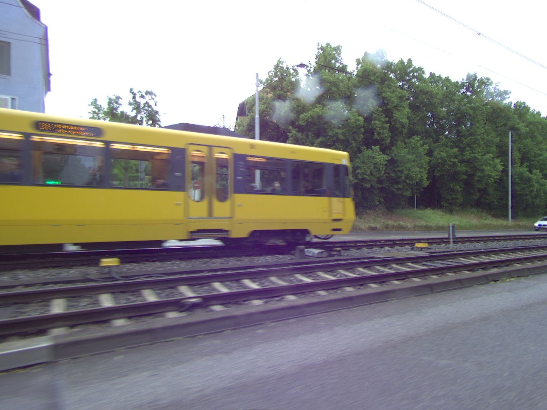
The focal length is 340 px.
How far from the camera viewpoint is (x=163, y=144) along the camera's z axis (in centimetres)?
901

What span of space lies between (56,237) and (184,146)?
3.88 metres

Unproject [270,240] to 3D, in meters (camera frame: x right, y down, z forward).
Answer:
(-0.10, 1.15, 11.28)

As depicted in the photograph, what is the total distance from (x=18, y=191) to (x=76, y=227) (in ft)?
4.64

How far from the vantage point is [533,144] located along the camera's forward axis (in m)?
47.3

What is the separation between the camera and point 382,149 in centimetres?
3177

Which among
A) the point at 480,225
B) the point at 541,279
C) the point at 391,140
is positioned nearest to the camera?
the point at 541,279

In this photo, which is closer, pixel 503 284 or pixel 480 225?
pixel 503 284

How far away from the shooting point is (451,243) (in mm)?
15090

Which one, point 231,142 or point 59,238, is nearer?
point 59,238

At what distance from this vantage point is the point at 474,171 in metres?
38.5

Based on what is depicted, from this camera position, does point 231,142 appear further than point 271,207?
No

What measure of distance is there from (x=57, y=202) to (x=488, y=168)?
135 feet

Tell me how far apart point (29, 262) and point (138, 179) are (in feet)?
10.3

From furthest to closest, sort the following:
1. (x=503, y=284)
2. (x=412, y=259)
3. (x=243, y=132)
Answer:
(x=243, y=132) > (x=412, y=259) > (x=503, y=284)

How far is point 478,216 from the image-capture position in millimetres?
39806

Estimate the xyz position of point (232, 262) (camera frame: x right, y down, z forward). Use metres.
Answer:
(-1.02, 1.39, 8.34)

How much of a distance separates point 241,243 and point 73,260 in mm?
5622

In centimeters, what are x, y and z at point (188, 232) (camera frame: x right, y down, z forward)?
(-242, 76, 943)

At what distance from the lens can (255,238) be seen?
36.8 feet

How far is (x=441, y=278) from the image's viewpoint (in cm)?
669

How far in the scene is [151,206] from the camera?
29.0ft

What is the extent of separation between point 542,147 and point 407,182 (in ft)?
103
